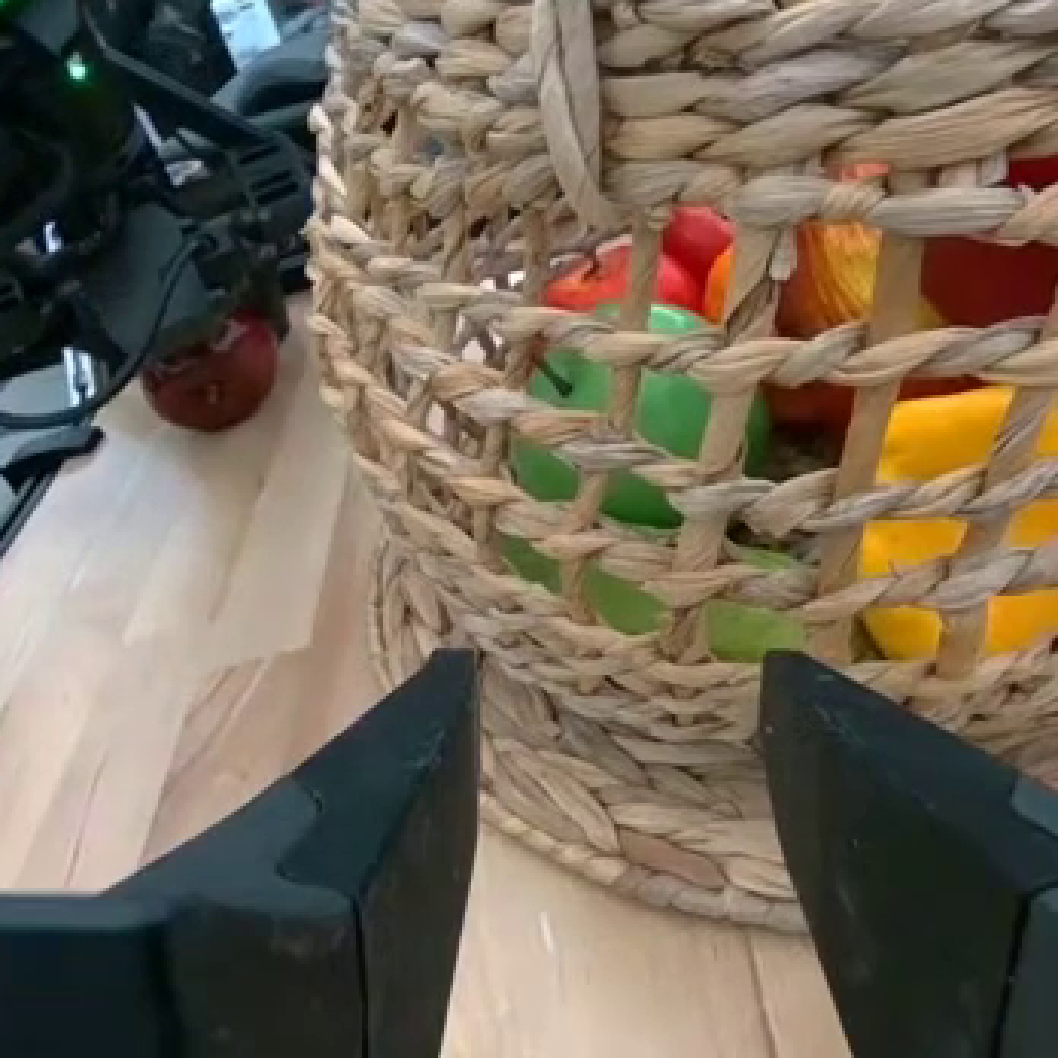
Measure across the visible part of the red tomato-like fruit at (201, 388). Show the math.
True size ≈ 7.7 cm
Edge pixels: (159, 413), (276, 347)
Size in pixels = √((276 − 159)² + (413 − 347)²) = 134 px
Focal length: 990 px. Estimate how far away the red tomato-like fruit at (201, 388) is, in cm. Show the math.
Depth = focal length × true size / size in pixels = 990 × 7.7 / 134 = 56.9 cm
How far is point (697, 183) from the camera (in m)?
0.141
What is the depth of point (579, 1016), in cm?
24.0
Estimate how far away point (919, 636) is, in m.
0.183
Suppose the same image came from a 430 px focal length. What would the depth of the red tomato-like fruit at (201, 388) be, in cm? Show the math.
Depth = focal length × true size / size in pixels = 430 × 7.7 / 134 = 24.7 cm
